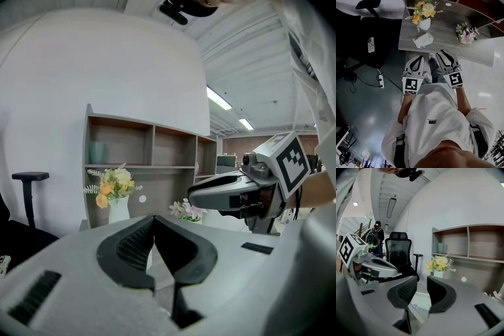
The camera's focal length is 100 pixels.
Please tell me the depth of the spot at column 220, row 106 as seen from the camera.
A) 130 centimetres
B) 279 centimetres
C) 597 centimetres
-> B) 279 centimetres
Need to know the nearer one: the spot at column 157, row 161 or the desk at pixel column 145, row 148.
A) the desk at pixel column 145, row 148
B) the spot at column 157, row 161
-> A) the desk at pixel column 145, row 148
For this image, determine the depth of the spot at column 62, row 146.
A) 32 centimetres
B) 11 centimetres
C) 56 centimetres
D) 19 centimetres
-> A) 32 centimetres
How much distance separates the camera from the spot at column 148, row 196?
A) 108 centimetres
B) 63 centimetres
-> B) 63 centimetres
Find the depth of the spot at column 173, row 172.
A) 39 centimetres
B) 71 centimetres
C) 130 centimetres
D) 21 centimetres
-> B) 71 centimetres
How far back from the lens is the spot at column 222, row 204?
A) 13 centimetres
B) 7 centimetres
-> A) 13 centimetres
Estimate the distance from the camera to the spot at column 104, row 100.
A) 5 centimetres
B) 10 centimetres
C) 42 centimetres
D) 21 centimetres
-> C) 42 centimetres
